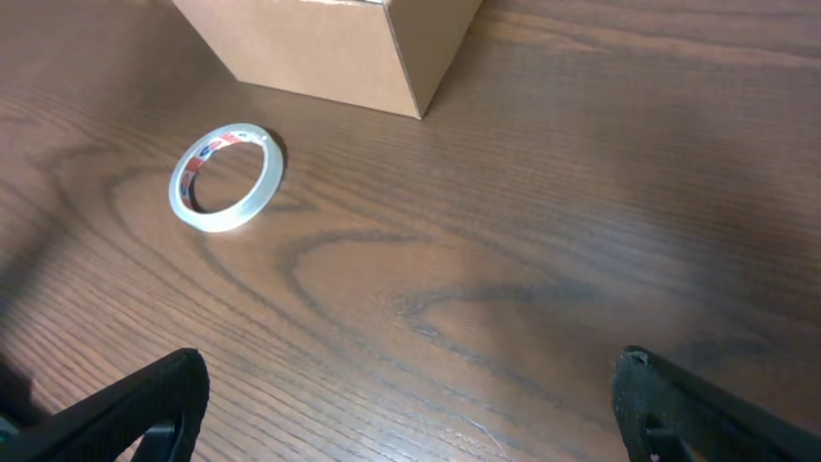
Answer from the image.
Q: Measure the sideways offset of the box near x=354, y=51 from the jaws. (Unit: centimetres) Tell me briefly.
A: From here, 3.6cm left.
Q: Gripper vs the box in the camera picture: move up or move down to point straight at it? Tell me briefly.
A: Go up to aim at the box.
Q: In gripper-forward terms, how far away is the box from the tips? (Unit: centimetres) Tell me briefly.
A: 22.9cm along the approach axis.
